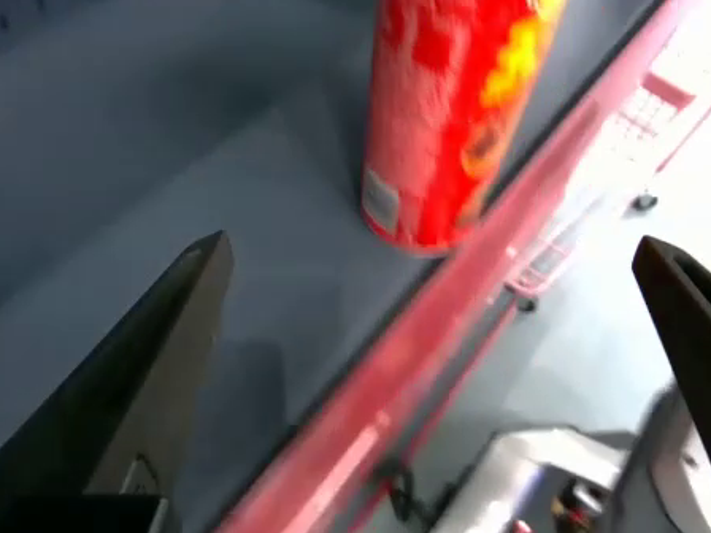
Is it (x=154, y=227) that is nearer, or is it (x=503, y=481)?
(x=154, y=227)

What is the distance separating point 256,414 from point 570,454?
90.1 centimetres

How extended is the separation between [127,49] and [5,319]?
0.183m

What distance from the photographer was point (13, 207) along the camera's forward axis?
0.914 feet

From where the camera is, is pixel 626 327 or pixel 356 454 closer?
pixel 356 454

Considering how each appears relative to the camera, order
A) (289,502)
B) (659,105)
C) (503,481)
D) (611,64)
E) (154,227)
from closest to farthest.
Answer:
(289,502)
(154,227)
(611,64)
(659,105)
(503,481)

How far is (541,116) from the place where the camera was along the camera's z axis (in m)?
0.322

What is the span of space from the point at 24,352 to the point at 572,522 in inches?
38.15

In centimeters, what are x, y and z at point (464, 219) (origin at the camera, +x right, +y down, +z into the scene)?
(5.4, -2.3, 25.8)

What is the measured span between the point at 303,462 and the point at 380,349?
6.0 centimetres

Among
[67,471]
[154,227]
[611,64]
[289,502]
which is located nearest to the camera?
[67,471]

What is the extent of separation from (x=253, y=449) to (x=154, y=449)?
5.53 inches

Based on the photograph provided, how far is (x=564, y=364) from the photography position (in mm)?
1280

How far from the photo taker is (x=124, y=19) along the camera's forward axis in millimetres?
351

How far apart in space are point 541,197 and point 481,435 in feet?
3.093

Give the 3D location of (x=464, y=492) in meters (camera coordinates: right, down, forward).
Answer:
(0.198, 0.411, 0.929)

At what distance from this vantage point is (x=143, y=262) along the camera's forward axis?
26.5cm

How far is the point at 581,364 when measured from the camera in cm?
128.7

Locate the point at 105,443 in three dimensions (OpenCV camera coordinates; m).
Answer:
(-0.034, 0.025, 0.075)

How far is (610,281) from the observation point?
140.1cm

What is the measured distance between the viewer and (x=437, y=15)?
0.168 meters

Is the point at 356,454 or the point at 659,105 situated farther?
the point at 659,105

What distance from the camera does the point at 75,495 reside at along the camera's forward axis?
67mm
